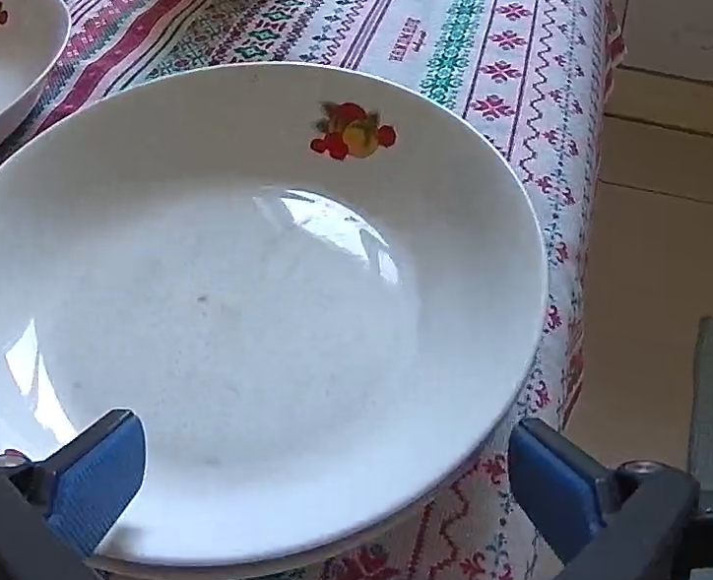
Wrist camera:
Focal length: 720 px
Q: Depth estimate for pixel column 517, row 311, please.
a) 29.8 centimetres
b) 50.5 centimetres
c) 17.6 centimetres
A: c
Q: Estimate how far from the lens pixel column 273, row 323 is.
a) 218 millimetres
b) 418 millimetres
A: a
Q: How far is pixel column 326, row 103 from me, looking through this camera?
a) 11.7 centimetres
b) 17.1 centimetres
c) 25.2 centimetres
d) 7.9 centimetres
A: c
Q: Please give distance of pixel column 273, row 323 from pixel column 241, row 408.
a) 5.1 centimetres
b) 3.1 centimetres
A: b
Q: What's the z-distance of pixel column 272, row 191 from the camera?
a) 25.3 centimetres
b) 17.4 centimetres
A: a
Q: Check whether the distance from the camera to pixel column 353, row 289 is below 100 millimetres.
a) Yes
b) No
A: b
